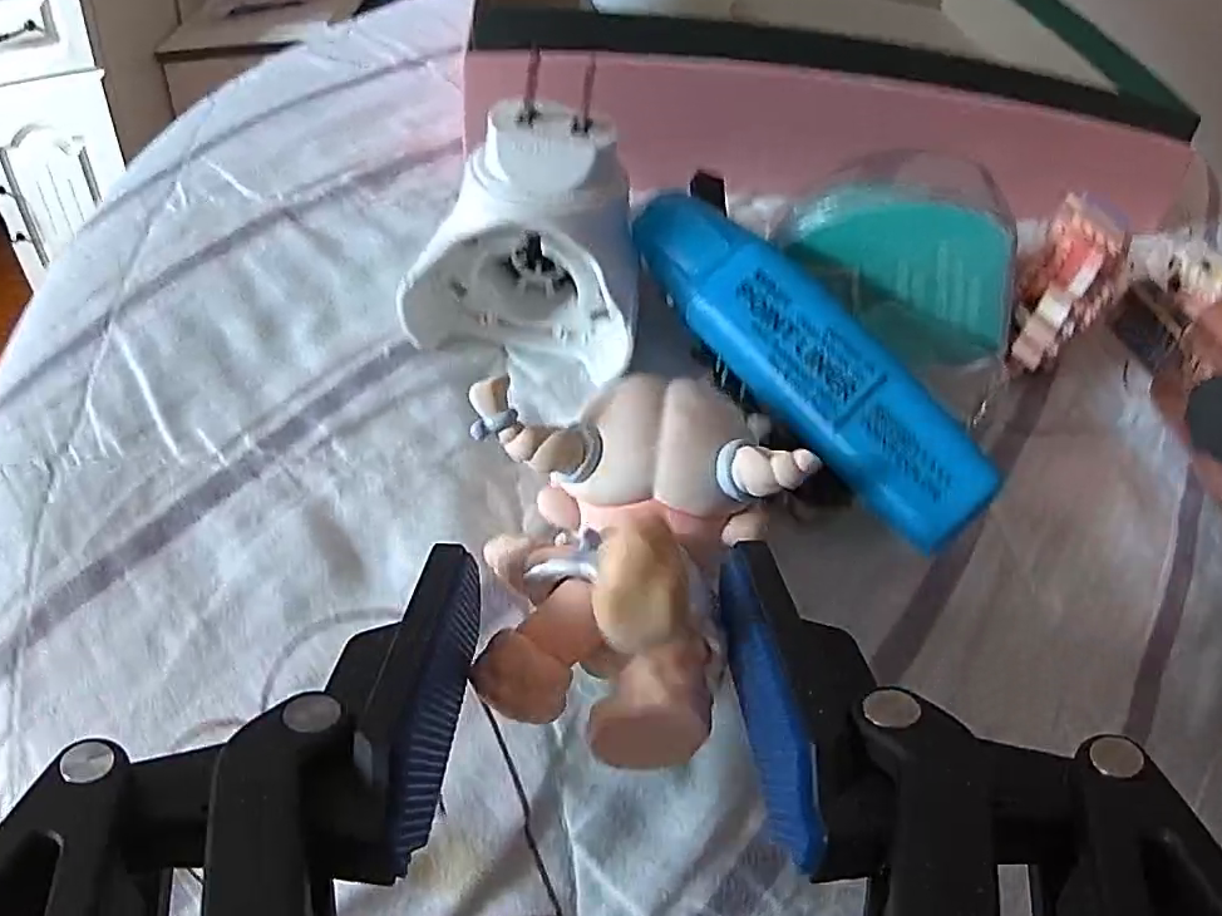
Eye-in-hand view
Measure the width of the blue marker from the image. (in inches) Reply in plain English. About 0.9 inches.
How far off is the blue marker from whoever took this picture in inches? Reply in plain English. Roughly 6.1 inches.
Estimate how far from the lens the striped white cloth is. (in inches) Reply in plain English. Around 5.8 inches.
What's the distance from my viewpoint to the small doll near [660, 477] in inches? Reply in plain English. The camera is 4.9 inches from the small doll near [660, 477].
